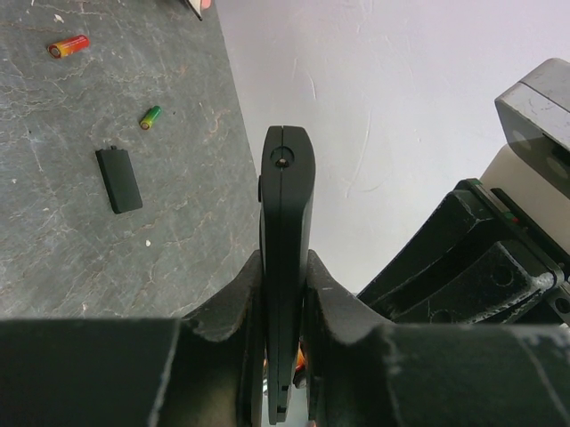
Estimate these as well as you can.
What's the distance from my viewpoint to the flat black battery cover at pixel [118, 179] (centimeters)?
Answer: 30.8 centimeters
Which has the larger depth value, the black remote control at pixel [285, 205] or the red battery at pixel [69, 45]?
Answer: The red battery
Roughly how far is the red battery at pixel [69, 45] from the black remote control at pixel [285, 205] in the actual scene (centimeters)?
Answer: 29.3 centimeters
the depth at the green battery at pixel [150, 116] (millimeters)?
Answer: 376 millimeters
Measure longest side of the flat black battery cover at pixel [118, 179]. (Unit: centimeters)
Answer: 5.7 centimeters
